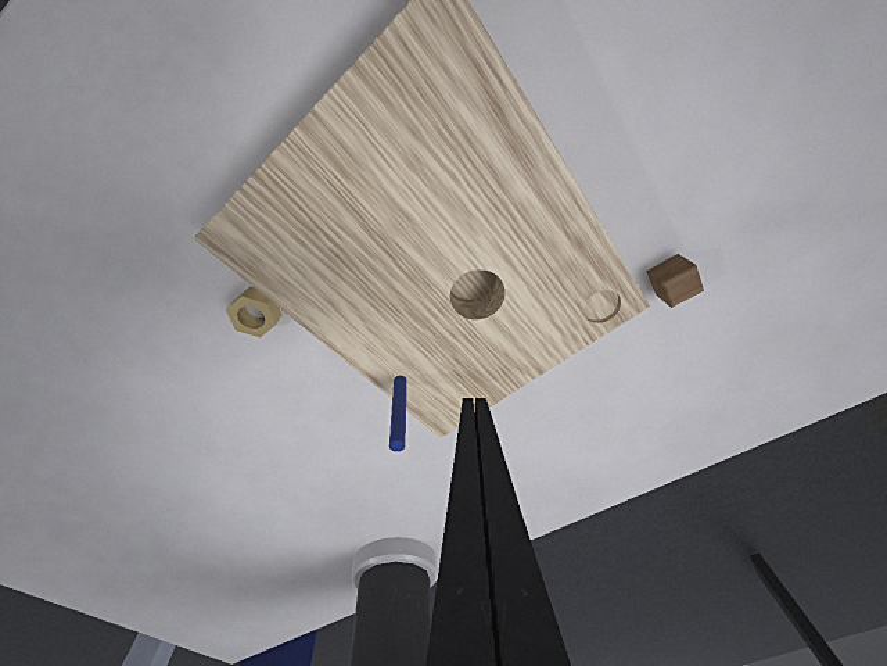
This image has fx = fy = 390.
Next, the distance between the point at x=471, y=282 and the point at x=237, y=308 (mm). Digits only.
143
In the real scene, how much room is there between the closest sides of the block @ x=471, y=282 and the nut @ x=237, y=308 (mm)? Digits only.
18
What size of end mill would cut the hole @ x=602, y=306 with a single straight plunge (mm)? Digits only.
21
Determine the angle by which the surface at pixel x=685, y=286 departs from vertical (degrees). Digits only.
90
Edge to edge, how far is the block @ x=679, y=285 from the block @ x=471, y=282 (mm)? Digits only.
16
